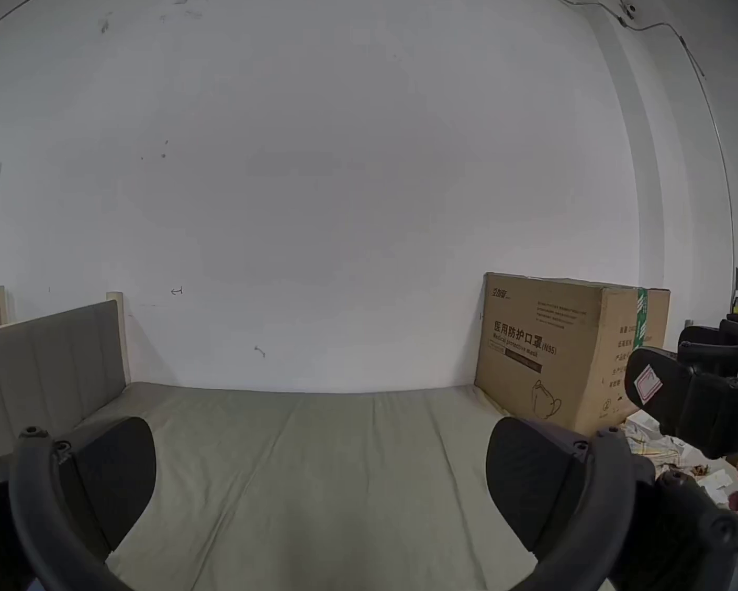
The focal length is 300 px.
Operator: Please tell me whether the spot at column 443, row 191 or the spot at column 184, row 406 is farther from the camera.
Robot: the spot at column 443, row 191
Operator: What's the distance from my viewpoint to the spot at column 171, row 156?
Robot: 0.90 m
Operator: What distance is the spot at column 398, row 409 from the camera at?
Robot: 1.03 m
